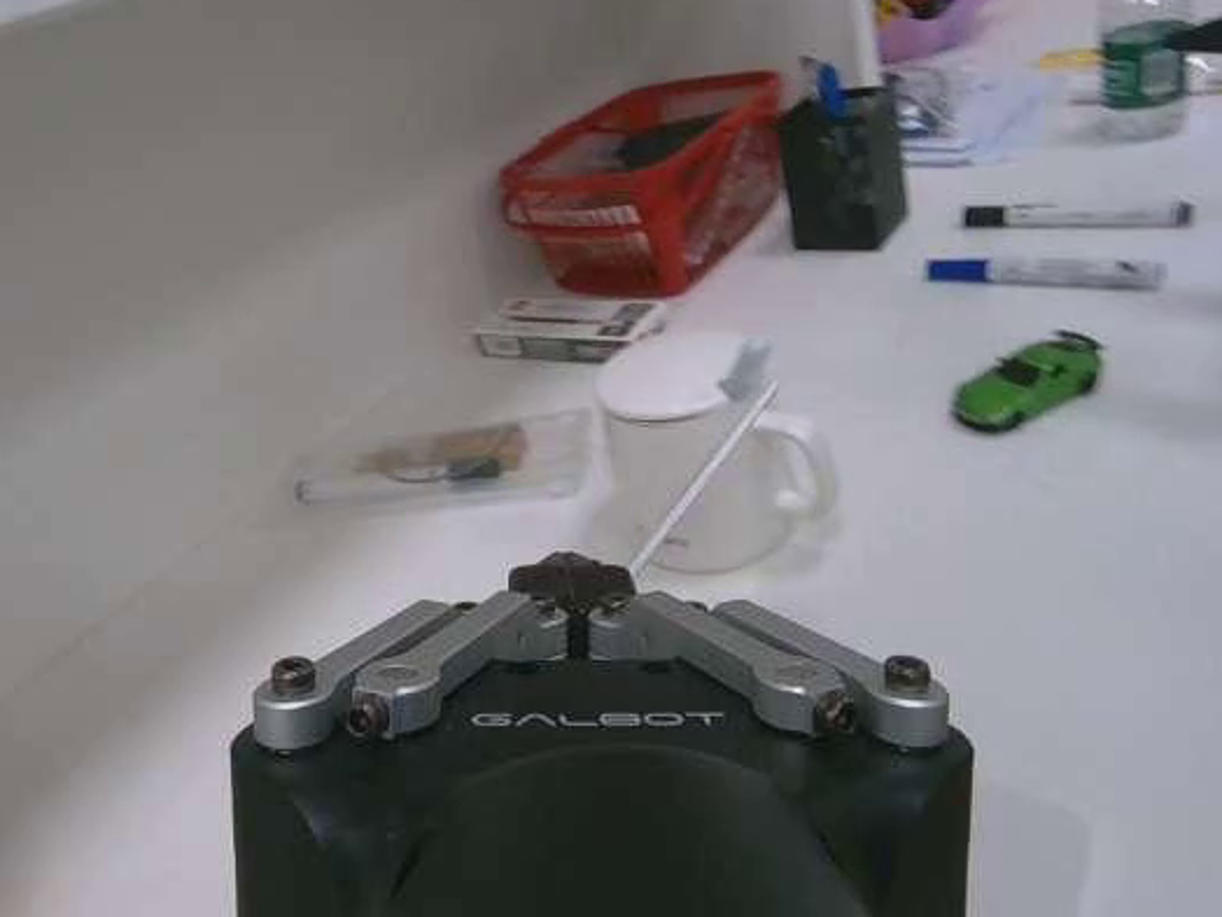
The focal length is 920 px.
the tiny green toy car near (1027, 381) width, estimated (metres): 0.036
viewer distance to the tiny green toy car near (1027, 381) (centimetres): 48.9
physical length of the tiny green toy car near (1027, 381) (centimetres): 8.5
